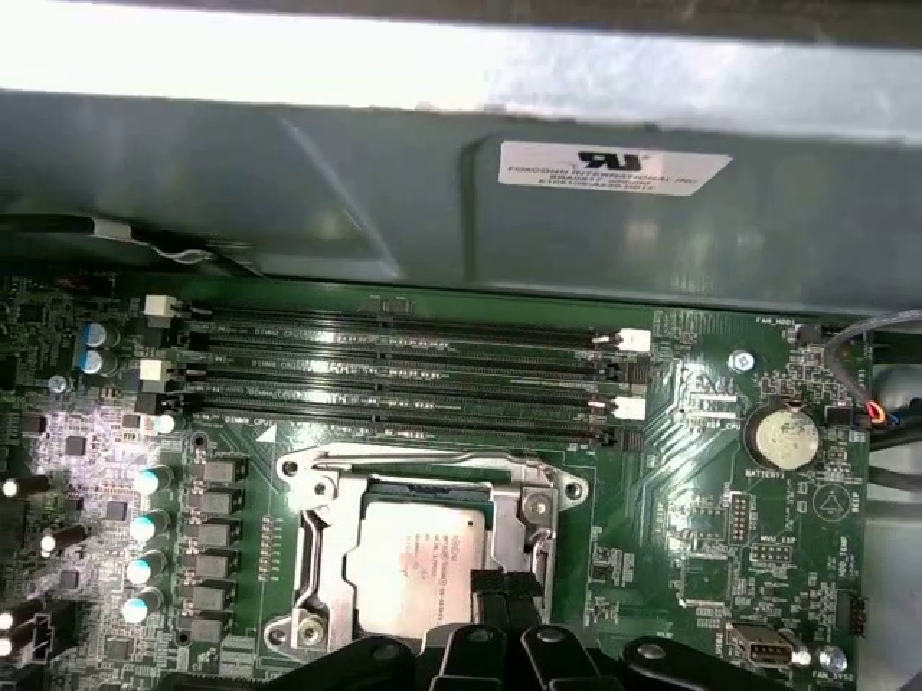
<question>Looking at the round coin battery @ (787, 435), how wide is it, in cm?</question>
<answer>2.2</answer>
<question>Compute the norm of the vector from the round coin battery @ (787, 435) to the green motherboard @ (692, 475). Report lengths in cm.</question>
<answer>3.2</answer>
<question>Looking at this photo, what's the depth of the cpu cover @ (324, 542), in cm?</question>
<answer>18.3</answer>
